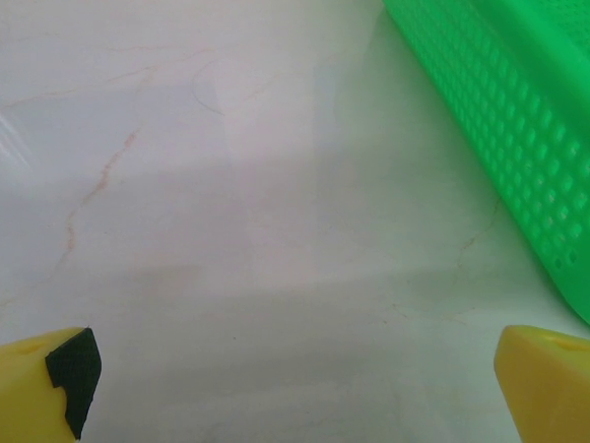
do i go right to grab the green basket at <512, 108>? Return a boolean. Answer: true
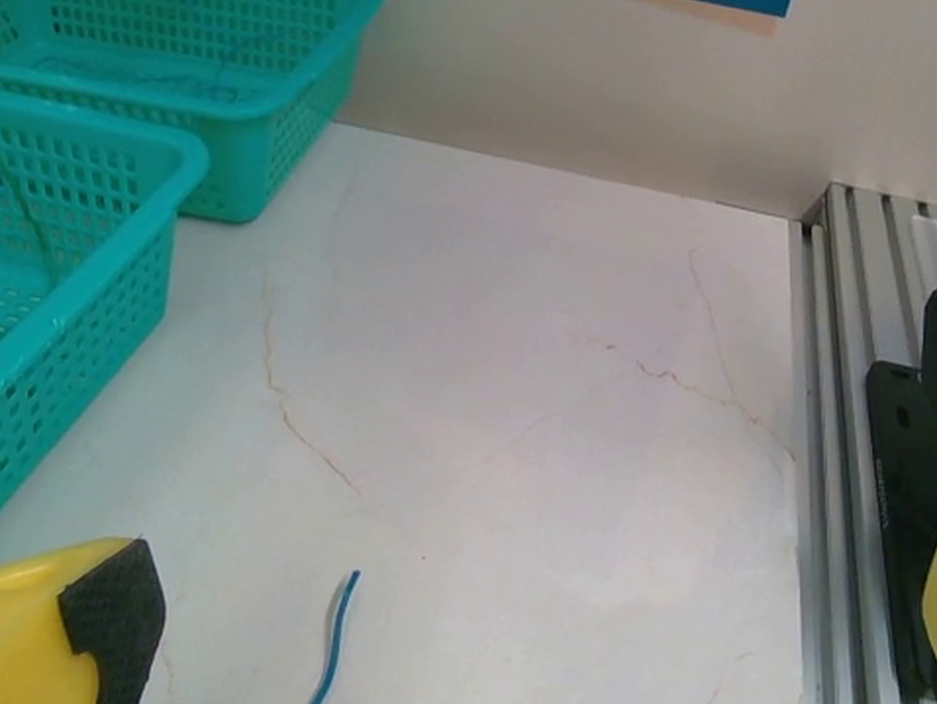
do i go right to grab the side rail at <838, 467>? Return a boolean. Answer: true
